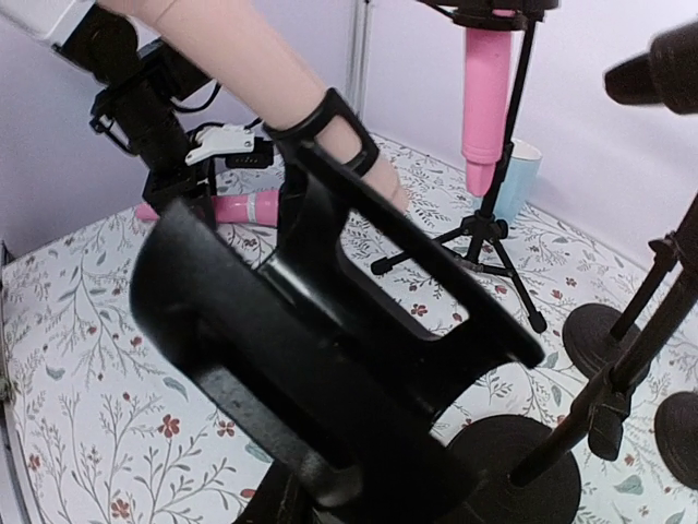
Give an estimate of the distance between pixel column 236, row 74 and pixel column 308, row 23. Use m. approx 0.600 m
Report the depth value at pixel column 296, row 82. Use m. I'd estimate 0.141 m.
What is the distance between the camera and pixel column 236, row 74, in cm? Pixel column 236, row 74 sits about 12.9 cm away.
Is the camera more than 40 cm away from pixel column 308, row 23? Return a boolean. True
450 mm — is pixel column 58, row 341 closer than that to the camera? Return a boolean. True
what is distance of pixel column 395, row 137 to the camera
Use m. I'd estimate 0.752 m.
